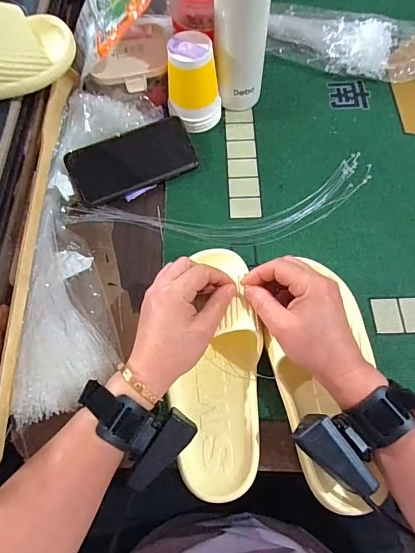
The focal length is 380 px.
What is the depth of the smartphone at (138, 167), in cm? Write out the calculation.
Opposite edges: (71, 183), (189, 139)
Physical size across the line of sight ~ 16.1 cm
Size in pixels = sqrt((189 - 71)**2 + (183 - 139)**2) = 126 px
Depth = focal length * physical size / size in pixels = 380 * 16.1 / 126 = 48.6 cm
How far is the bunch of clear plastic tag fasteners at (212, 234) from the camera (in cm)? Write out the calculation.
Opposite edges: (64, 223), (371, 164)
Physical size across the line of sight ~ 39.1 cm
Size in pixels = sqrt((371 - 64)**2 + (223 - 164)**2) = 313 px
Depth = focal length * physical size / size in pixels = 380 * 39.1 / 313 = 47.5 cm
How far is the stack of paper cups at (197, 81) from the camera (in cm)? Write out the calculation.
Opposite edges: (193, 30), (195, 133)
Physical size across the line of sight ~ 13.3 cm
Size in pixels = sqrt((195 - 193)**2 + (133 - 30)**2) = 103 px
Depth = focal length * physical size / size in pixels = 380 * 13.3 / 103 = 49.1 cm
